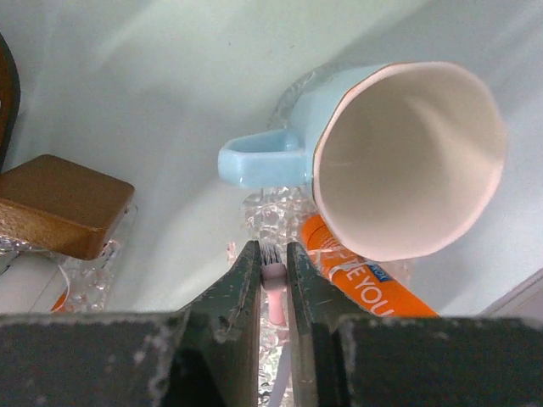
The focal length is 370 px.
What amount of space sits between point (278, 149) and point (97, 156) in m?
0.140

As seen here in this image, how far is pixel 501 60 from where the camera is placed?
0.831 ft

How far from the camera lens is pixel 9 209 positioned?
16.6 centimetres

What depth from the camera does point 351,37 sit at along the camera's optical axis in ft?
0.770

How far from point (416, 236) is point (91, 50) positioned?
0.688 ft

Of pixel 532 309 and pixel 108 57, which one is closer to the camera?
pixel 108 57

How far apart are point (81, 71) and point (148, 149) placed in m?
0.059

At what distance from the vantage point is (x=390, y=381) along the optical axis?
0.104 feet

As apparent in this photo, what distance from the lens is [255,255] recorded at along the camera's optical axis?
0.123m

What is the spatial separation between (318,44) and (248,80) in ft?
0.166

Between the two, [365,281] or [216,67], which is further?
[216,67]

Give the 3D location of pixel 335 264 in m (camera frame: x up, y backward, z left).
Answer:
(-0.033, -0.194, -0.034)

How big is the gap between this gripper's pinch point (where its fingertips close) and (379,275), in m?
0.067

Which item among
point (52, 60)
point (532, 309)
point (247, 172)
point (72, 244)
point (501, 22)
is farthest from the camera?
point (532, 309)

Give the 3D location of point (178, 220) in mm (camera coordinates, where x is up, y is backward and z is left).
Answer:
(-12, -260, 66)

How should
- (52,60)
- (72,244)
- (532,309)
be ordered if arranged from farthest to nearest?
(532,309) > (52,60) > (72,244)

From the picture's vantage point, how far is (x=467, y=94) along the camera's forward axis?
0.142 metres

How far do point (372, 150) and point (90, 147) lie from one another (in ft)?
0.595

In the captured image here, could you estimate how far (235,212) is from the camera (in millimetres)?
263

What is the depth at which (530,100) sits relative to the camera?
0.266 m

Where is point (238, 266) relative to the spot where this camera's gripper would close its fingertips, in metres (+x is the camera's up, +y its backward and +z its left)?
(-0.001, 0.039, 0.011)

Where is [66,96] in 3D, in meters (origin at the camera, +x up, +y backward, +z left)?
(0.066, -0.224, 0.126)

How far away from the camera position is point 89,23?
21.3 centimetres

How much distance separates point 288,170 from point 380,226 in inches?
2.06

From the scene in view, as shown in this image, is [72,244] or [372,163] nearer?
[72,244]

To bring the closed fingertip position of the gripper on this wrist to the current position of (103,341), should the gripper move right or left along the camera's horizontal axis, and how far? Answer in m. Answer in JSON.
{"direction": "left", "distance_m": 0.016}

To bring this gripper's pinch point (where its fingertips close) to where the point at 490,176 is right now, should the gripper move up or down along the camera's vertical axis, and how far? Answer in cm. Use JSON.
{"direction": "up", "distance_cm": 2.9}
